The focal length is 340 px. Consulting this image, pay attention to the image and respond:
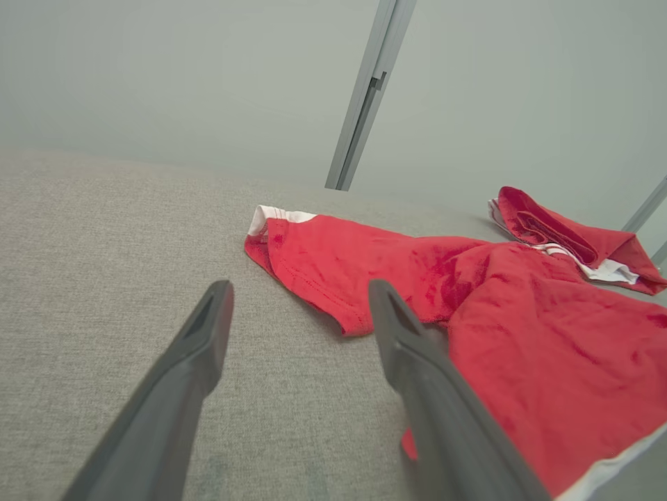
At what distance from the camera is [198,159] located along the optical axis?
677mm

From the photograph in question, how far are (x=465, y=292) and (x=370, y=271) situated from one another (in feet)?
0.228

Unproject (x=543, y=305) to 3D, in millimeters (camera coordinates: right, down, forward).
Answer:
(143, 37, 240)

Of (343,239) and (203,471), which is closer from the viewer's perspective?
(203,471)

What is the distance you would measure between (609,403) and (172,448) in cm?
25.3

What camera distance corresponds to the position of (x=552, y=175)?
0.959 m

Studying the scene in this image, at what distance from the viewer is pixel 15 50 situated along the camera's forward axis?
49.6cm

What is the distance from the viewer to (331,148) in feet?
2.456

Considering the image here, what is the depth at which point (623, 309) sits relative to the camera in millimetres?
266

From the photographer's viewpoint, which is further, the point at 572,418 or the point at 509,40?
the point at 509,40

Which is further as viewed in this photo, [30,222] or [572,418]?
[30,222]

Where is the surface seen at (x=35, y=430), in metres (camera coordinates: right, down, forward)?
(-0.129, 0.078, 0.130)

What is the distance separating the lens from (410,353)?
3.03 inches

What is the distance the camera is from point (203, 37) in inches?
22.38

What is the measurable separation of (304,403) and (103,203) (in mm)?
240

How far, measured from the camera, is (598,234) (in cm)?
45.0

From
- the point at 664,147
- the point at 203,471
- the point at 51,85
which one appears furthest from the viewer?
the point at 664,147

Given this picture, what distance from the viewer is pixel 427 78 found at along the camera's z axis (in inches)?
28.64

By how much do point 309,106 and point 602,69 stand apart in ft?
2.247

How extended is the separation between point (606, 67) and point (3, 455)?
1.141 m

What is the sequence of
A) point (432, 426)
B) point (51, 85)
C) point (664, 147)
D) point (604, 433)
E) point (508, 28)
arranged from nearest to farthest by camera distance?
point (432, 426)
point (604, 433)
point (51, 85)
point (508, 28)
point (664, 147)

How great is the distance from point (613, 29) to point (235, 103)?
817mm

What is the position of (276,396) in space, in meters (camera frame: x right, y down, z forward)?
(-0.031, 0.078, 0.178)
